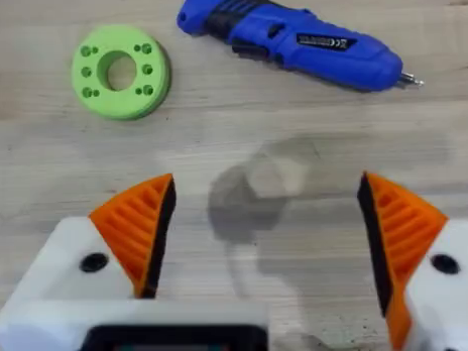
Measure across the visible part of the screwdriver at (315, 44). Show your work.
True size ≈ 20.1 cm
Edges: (182, 7), (401, 69)
Size in the image = √((401 - 182)² + (69 - 7)²) = 228 px
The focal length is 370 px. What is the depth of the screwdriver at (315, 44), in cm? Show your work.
Distance = focal length × true size / size in the image = 370 × 20.1 / 228 = 32.6 cm
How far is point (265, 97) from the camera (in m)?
0.36
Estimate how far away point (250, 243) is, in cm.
36.0
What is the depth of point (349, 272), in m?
0.36
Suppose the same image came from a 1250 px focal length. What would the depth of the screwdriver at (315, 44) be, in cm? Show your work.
Distance = focal length × true size / size in the image = 1250 × 20.1 / 228 = 110.2 cm
